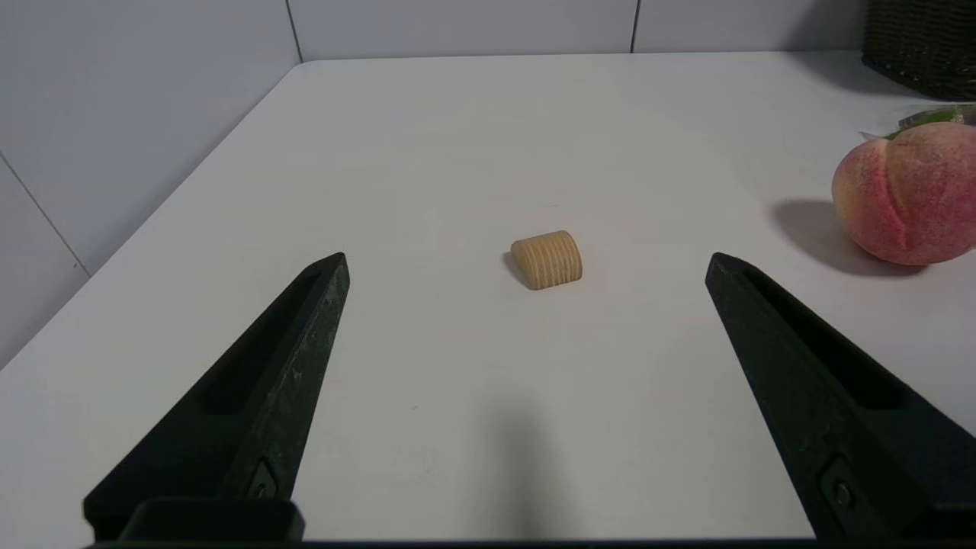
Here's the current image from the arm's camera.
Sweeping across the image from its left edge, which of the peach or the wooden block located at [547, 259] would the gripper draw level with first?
the wooden block

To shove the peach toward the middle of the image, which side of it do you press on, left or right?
right

